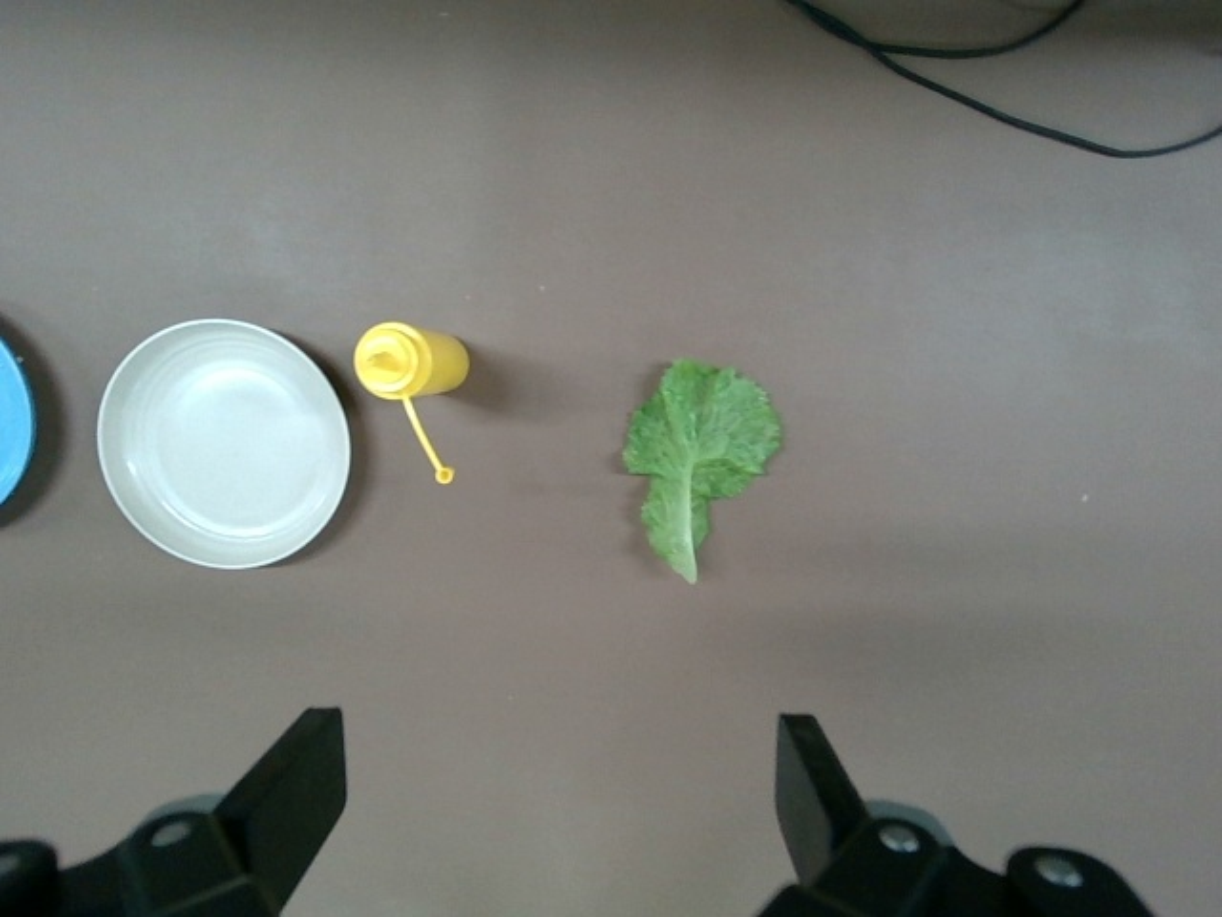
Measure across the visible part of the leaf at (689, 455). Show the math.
Real size ≈ 14.1 cm
Edges: (646, 525), (741, 375)
Apparent size = √((741 − 646)² + (525 − 375)²) = 178 px
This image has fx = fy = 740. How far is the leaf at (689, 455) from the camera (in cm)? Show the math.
Depth = focal length × real size / apparent size = 740 × 14.1 / 178 = 58.6 cm
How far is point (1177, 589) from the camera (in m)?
0.622
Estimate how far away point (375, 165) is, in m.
0.574
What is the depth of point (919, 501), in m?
0.612
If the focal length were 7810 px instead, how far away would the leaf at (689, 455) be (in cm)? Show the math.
Depth = focal length × real size / apparent size = 7810 × 14.1 / 178 = 618.7 cm
